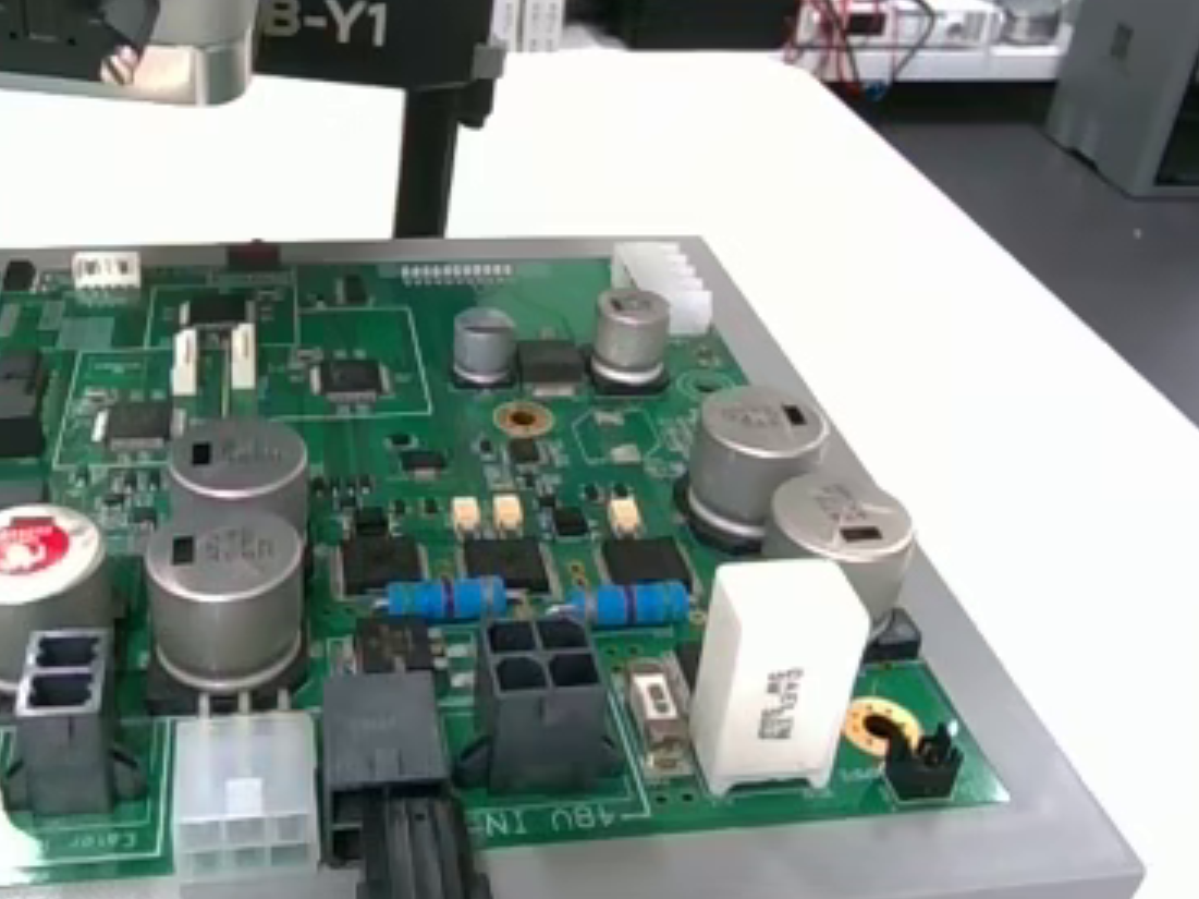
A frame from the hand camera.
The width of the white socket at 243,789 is 1.4 cm.
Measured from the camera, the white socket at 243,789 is 12.8 cm away.
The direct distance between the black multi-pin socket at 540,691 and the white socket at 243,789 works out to 3.2 cm.
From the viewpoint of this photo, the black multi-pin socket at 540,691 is 13.4 cm away.
